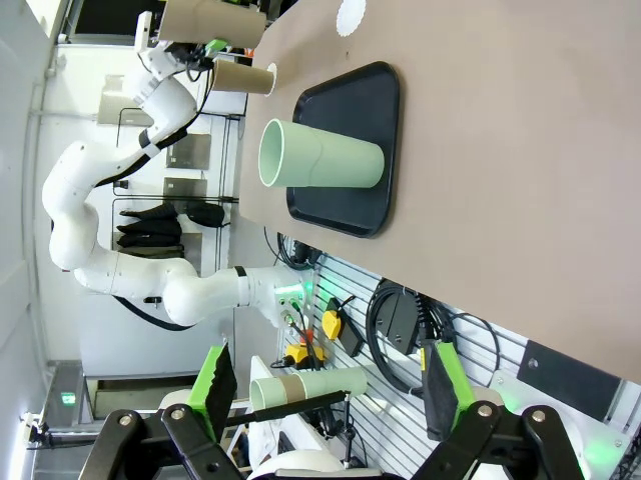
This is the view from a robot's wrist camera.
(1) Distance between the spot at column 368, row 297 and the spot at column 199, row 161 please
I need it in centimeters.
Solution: 368.1 cm or so.
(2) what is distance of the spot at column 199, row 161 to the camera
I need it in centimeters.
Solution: That's 393.5 cm.
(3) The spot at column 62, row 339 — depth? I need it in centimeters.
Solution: Somewhere near 361.7 cm.
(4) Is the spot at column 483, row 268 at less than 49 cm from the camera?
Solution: yep
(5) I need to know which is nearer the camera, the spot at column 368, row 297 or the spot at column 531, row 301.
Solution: Pretty sure it's the spot at column 531, row 301.
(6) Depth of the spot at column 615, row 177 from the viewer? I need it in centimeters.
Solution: Depth: 22.2 cm.
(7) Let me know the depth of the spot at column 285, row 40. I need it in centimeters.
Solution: Roughly 81.3 cm.
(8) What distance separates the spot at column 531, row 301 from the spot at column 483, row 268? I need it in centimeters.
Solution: I'd say 6.7 cm.
